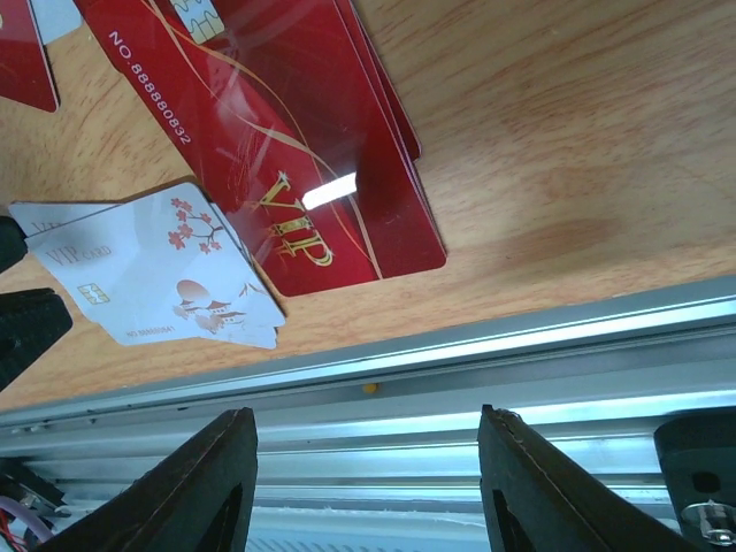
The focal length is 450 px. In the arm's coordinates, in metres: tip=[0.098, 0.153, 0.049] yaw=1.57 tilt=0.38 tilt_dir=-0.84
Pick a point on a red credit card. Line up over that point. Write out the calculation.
Red credit card: pixel (259, 86)
Spot straight below the gripper: (411, 297)
Offset right in the image: about -0.037 m
Offset up in the image: about 0.055 m
Image right, in the arm's axes = (cos(yaw), sin(yaw)) = (cos(1.57), sin(1.57)) = (0.001, 1.000)
Image up, in the arm's axes = (-sin(yaw), cos(yaw)) = (-1.000, 0.001)
Move = offset right * image right + offset up * image up = -0.037 * (0.001, 1.000) + 0.055 * (-1.000, 0.001) = (-0.055, -0.037) m
Target = tip + move = (0.098, 0.153) + (-0.055, -0.037) = (0.043, 0.116) m
Distance to move = sqrt((-0.055)^2 + (-0.037)^2) = 0.066 m
Lined up before moving (within 0.02 m)? 0.066 >= 0.02, so no
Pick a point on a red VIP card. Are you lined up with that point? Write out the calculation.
Red VIP card: pixel (27, 83)
Spot straight below the gripper: (411, 297)
Offset right in the image: about -0.103 m
Offset up in the image: about 0.051 m
Image right, in the arm's axes = (cos(yaw), sin(yaw)) = (cos(1.57), sin(1.57)) = (0.001, 1.000)
Image up, in the arm's axes = (-sin(yaw), cos(yaw)) = (-1.000, 0.001)
Move = offset right * image right + offset up * image up = -0.103 * (0.001, 1.000) + 0.051 * (-1.000, 0.001) = (-0.051, -0.103) m
Target = tip + move = (0.098, 0.153) + (-0.051, -0.103) = (0.047, 0.050) m
Distance to move = sqrt((-0.051)^2 + (-0.103)^2) = 0.115 m
Lined up (within 0.02 m)? 0.115 >= 0.02, so no
